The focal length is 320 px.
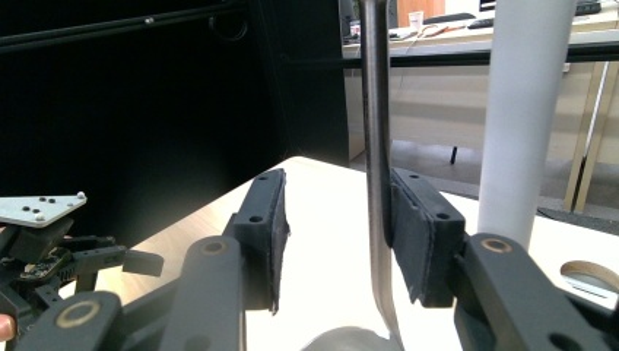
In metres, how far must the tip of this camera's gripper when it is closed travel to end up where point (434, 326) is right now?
0.252

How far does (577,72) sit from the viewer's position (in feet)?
3.520

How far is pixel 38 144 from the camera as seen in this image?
1.007m

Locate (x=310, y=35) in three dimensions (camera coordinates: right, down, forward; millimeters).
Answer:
(5, -572, 1303)

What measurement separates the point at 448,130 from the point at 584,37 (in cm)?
62.6

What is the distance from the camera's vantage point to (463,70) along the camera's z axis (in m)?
1.298

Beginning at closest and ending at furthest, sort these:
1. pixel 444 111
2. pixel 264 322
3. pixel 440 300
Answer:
pixel 440 300 < pixel 264 322 < pixel 444 111

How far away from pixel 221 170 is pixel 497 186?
146.1 centimetres

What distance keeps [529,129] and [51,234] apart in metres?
0.337

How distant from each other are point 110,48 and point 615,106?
5.671ft

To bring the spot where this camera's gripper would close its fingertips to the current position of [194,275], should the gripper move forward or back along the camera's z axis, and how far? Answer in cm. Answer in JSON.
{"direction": "back", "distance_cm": 5.2}

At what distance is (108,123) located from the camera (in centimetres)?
112.6

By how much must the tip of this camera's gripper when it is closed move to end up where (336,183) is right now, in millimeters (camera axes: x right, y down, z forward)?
(42, 9, 481)

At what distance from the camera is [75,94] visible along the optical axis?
3.427 feet

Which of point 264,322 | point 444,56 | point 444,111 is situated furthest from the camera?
point 444,111

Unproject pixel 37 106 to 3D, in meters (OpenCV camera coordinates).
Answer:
(-0.853, -0.216, 0.988)

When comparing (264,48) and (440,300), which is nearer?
(440,300)

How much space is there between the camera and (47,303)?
0.244m

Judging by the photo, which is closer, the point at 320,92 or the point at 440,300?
the point at 440,300

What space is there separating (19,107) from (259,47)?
90.4cm

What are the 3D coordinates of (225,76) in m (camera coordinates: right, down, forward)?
(-0.374, -0.440, 1.422)

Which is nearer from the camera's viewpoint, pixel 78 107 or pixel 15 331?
pixel 15 331

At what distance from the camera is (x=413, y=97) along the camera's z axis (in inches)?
58.89

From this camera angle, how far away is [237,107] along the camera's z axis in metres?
1.490

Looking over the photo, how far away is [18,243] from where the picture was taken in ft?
0.835

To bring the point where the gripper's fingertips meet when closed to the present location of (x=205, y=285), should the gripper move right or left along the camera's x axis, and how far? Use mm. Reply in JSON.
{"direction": "left", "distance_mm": 28}

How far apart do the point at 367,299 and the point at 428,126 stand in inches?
52.02
